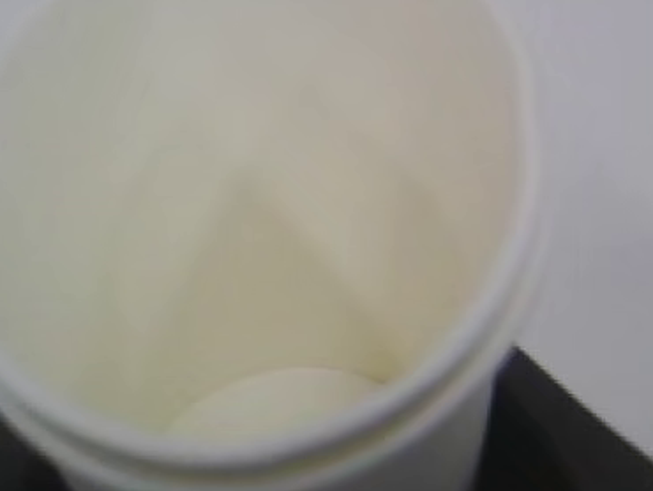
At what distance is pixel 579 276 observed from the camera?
20.2 cm

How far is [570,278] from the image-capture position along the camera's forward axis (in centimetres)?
20.1

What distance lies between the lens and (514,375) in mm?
106

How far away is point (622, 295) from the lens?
7.83 inches

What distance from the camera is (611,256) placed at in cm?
20.8

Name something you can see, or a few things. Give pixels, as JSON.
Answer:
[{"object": "paper cup", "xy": [237, 239]}]

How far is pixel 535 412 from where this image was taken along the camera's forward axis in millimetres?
97
